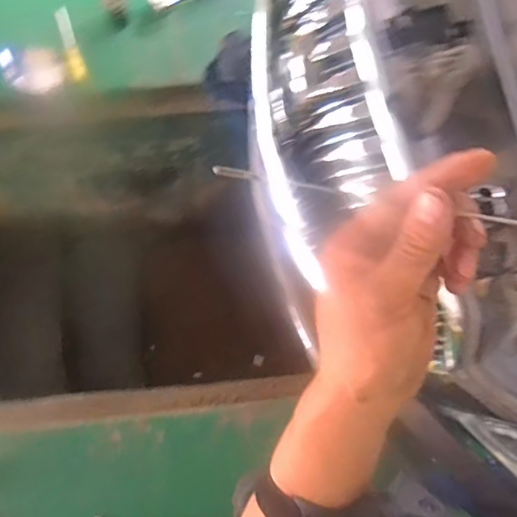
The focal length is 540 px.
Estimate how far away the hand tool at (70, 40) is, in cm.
155.7
